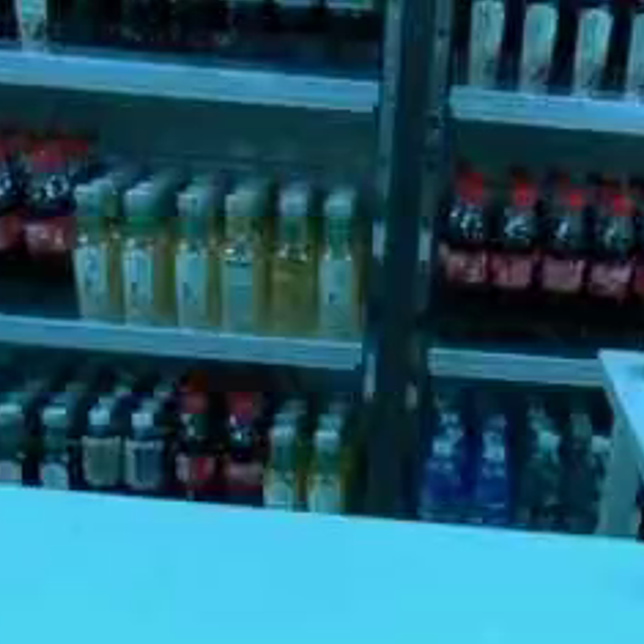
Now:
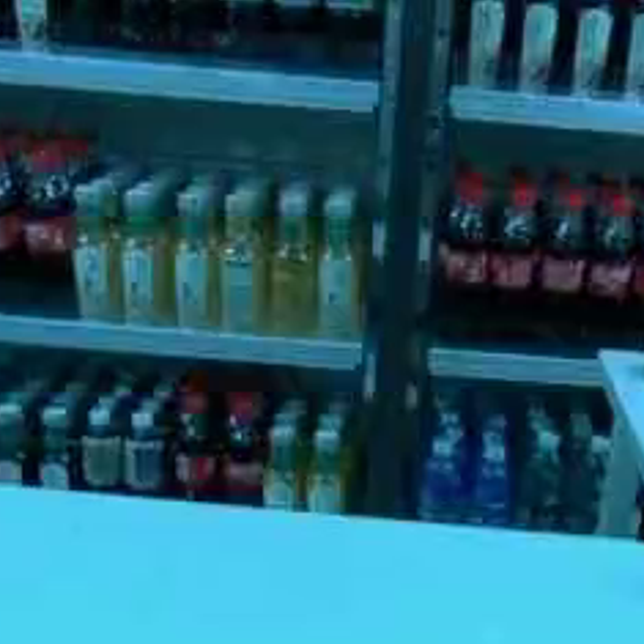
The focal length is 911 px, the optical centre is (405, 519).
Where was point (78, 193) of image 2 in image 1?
[78, 193]
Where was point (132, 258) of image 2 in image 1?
[132, 258]
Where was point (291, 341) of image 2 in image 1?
[291, 341]
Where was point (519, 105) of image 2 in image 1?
[519, 105]
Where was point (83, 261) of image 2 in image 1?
[83, 261]
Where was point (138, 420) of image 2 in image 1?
[138, 420]
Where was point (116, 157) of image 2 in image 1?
[116, 157]
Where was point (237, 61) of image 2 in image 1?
[237, 61]
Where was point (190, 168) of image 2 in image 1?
[190, 168]
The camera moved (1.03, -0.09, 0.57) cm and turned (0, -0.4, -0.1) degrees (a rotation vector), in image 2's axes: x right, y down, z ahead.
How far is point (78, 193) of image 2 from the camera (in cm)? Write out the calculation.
Same point in image 1: (78, 193)
Lens distortion: small
Without the rotation = (78, 193) rotated by (0, 0.4, 0.1) degrees = (86, 193)
Disparity in x = 86 - 78 = 8 px, too small to triangulate
Depth: about 131.3 cm
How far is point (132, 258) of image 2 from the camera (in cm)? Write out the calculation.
Same point in image 1: (132, 258)
Lens distortion: small
Without the rotation = (132, 258) rotated by (0, 0.4, 0.1) degrees = (139, 258)
Disparity in x = 139 - 132 = 7 px, too small to triangulate
Depth: about 133.7 cm
